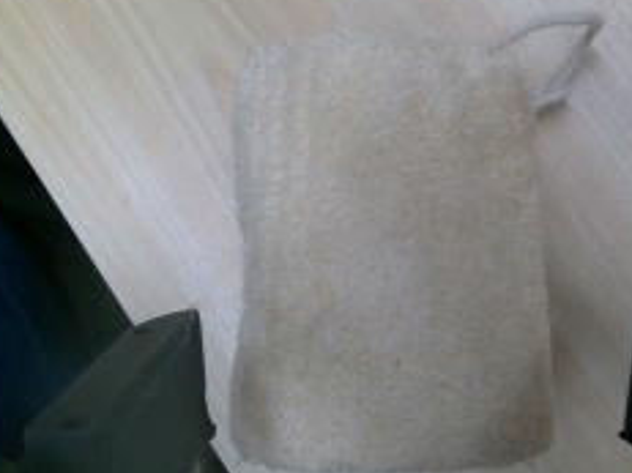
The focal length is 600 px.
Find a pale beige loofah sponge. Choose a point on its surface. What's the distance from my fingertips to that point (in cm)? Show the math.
Where the fingertips would meet: pixel (410, 343), depth ≈ 11.2 cm
Pale beige loofah sponge: pixel (395, 255), depth ≈ 9.8 cm
Ahead = object depth - fingertip depth = 9.8 - 11.2 = -1.4 cm
Right of the fingertips ≈ -0.4 cm
Down from the fingertips ≈ -1.5 cm
Straight-line distance = √(ahead² + right² + down²) = √((-1.4)² + (-0.4)² + (-1.5)²) = 2.1 cm
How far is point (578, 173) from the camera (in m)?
0.14
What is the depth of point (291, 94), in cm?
10.2
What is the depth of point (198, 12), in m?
0.17
